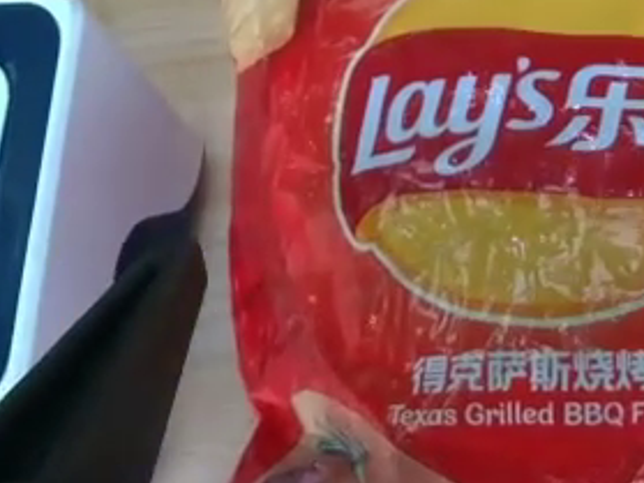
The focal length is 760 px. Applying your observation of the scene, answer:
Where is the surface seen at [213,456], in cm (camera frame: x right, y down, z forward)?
(-2.6, 5.3, 18.9)

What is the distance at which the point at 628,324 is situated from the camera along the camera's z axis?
11.5 centimetres

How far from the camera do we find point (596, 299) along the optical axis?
117mm

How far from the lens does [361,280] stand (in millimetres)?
136

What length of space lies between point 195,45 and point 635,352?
17.8 centimetres

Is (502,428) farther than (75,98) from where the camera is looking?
No

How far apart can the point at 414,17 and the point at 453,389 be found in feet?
0.245

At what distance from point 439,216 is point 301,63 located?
49mm

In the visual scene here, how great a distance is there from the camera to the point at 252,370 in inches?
6.30

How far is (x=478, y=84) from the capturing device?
0.138 metres

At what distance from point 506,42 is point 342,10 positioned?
0.120 feet

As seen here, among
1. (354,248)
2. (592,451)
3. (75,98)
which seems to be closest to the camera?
(592,451)

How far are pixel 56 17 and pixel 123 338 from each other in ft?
0.348

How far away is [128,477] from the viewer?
0.093 m

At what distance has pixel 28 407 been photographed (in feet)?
0.282

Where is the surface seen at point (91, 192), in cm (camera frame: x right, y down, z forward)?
(-4.9, -1.0, 17.4)

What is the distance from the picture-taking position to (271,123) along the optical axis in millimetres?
161

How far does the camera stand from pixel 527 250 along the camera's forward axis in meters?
0.123

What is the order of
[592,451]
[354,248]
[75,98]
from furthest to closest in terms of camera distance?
[75,98]
[354,248]
[592,451]

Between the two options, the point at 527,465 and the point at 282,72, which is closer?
the point at 527,465

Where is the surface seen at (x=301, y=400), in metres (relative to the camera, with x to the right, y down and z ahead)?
(-0.003, 0.030, 0.144)

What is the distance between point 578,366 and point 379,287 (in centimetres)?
3.7

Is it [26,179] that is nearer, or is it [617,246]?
[617,246]
